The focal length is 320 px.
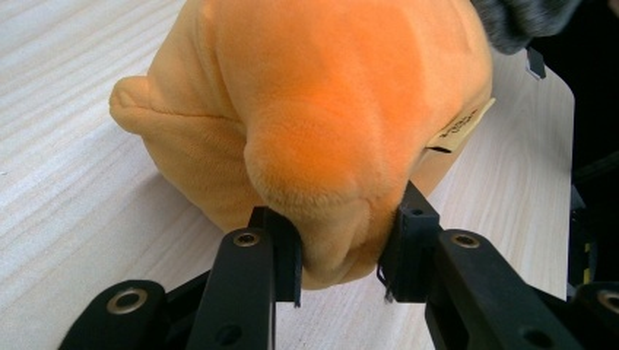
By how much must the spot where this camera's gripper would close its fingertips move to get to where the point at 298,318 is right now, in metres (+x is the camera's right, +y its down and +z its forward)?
(-0.015, 0.059, 0.033)

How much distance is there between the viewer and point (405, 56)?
0.249 feet

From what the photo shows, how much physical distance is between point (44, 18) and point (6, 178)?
92 mm

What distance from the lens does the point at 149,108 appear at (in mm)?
92

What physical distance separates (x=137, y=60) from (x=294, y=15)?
142 mm

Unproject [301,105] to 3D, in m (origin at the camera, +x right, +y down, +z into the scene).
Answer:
(-0.002, -0.015, 0.068)

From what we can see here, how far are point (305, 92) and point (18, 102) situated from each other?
0.15 m

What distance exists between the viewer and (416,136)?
79mm

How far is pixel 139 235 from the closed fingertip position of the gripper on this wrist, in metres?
0.09

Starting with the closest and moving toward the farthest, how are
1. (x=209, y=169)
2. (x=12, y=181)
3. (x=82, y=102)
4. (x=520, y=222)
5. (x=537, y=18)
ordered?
(x=209, y=169) → (x=12, y=181) → (x=82, y=102) → (x=537, y=18) → (x=520, y=222)

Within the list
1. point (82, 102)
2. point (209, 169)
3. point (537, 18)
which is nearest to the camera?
point (209, 169)

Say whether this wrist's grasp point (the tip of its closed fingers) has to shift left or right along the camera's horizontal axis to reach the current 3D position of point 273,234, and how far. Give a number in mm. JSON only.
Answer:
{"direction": "left", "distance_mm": 18}

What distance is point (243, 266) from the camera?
0.06m

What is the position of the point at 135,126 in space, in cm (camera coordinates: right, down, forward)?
(-5.2, -1.5, 9.4)

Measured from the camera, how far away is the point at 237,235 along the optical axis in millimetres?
74

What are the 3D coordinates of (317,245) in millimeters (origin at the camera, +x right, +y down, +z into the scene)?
(2, 18, 80)

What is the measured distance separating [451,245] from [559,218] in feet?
0.84

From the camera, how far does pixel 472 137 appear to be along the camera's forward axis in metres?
0.26

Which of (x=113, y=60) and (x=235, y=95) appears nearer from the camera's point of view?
(x=235, y=95)

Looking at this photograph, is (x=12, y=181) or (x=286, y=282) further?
(x=12, y=181)

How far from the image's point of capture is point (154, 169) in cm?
15.1

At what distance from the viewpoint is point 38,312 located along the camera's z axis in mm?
114

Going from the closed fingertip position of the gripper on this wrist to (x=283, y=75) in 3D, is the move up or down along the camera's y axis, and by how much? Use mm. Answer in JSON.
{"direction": "up", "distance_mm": 30}

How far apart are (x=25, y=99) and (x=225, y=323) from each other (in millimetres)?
160

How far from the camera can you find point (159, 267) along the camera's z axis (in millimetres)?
134

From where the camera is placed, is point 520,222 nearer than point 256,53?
No

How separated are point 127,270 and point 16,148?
7.1cm
